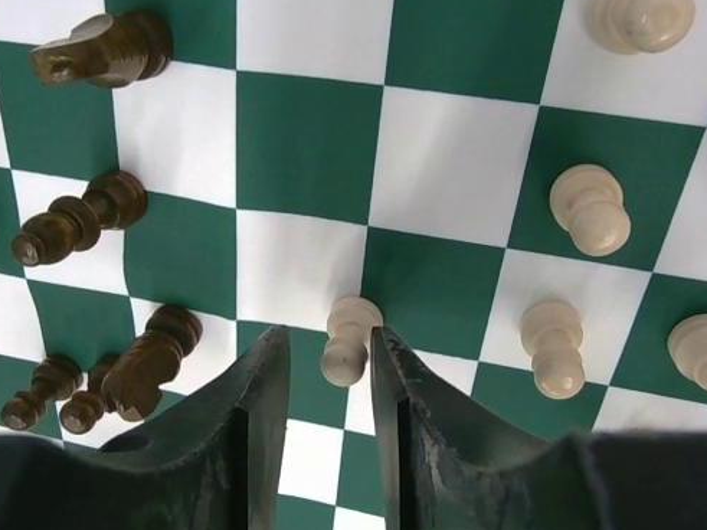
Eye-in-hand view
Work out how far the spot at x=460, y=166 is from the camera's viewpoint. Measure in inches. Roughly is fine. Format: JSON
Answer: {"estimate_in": 6}
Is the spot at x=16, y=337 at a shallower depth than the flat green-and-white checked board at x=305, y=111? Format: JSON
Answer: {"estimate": false}
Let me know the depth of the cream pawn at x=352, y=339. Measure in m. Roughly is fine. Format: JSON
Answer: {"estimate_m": 0.15}
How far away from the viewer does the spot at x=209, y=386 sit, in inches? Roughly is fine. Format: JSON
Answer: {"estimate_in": 4}
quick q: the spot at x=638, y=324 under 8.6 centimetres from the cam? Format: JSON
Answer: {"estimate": false}
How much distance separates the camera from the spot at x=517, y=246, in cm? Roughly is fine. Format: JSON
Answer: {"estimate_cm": 15}
